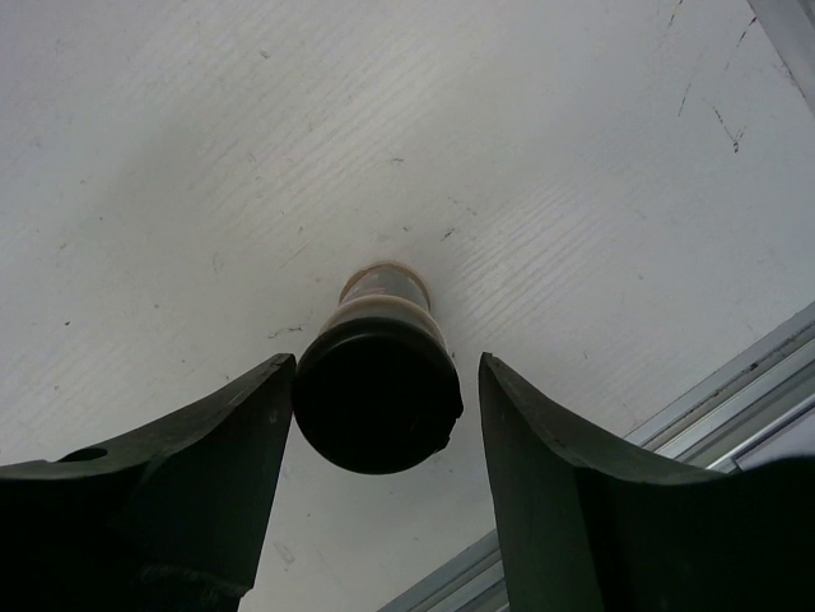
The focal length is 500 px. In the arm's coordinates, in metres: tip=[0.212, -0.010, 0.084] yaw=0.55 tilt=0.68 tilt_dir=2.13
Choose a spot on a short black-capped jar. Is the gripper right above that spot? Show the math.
Short black-capped jar: at (378, 397)
Spot straight below the gripper: (386, 369)
Error right in the image ≈ 0.000 m
Error up in the image ≈ 0.004 m
Image right, in the arm's axes = (cos(yaw), sin(yaw)) = (cos(0.55), sin(0.55)) = (0.853, 0.523)
Image up, in the arm's axes = (-sin(yaw), cos(yaw)) = (-0.523, 0.853)
Move = error right × image right + error up × image up = 0.000 × (0.853, 0.523) + 0.004 × (-0.523, 0.853) = (-0.002, 0.003) m
New position = tip + move = (0.212, -0.010) + (-0.002, 0.003) = (0.210, -0.007) m
Length of the move = √((-0.002)² + 0.003²) = 0.004 m
Lined up (within 0.02 m)? 0.004 < 0.02, so yes
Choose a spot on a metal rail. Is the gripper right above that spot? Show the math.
Metal rail: at (713, 408)
Spot straight below the gripper: (386, 369)
Error right in the image ≈ 0.150 m
Error up in the image ≈ -0.045 m
Image right, in the arm's axes = (cos(yaw), sin(yaw)) = (cos(0.55), sin(0.55)) = (0.853, 0.523)
Image up, in the arm's axes = (-sin(yaw), cos(yaw)) = (-0.523, 0.853)
Move = error right × image right + error up × image up = 0.150 × (0.853, 0.523) + (-0.045) × (-0.523, 0.853) = (0.151, 0.040) m
New position = tip + move = (0.212, -0.010) + (0.151, 0.040) = (0.363, 0.030) m
Length of the move = √(0.151² + 0.040²) = 0.156 m
Lined up (within 0.02 m)? 0.156 ≥ 0.02, so no
